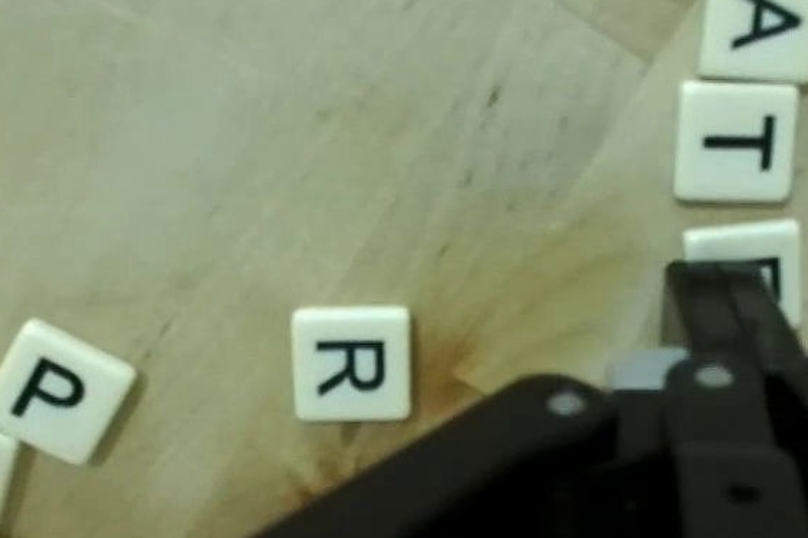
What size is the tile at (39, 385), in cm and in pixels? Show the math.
Actual size ≈ 1.9 cm
Endpoints: (1, 366), (111, 421)
Size in the image = √((111 - 1)² + (421 - 366)²) = 123 px
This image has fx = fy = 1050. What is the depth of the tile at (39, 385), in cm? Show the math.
Distance from the camera = focal length × actual size / size in the image = 1050 × 1.9 / 123 = 16.2 cm
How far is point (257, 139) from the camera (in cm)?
16.3
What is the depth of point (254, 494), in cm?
17.8
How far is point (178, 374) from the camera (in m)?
0.172
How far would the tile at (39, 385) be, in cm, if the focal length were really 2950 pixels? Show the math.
Distance from the camera = focal length × actual size / size in the image = 2950 × 1.9 / 123 = 45.6 cm
